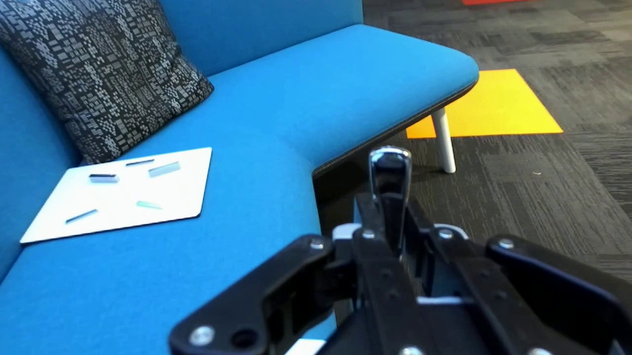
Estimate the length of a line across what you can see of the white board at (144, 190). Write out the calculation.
True size ≈ 30.6 cm
Endpoints: (42, 206), (206, 181)
Apparent size = sqrt((206 - 42)^2 + (206 - 181)^2) = 166 px
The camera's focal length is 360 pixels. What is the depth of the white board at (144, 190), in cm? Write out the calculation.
Depth = focal length * true size / apparent size = 360 * 30.6 / 166 = 66.4 cm
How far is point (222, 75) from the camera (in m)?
1.10
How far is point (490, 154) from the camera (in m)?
1.39
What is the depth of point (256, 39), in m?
1.15
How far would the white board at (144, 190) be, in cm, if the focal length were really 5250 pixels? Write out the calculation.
Depth = focal length * true size / apparent size = 5250 * 30.6 / 166 = 967.8 cm
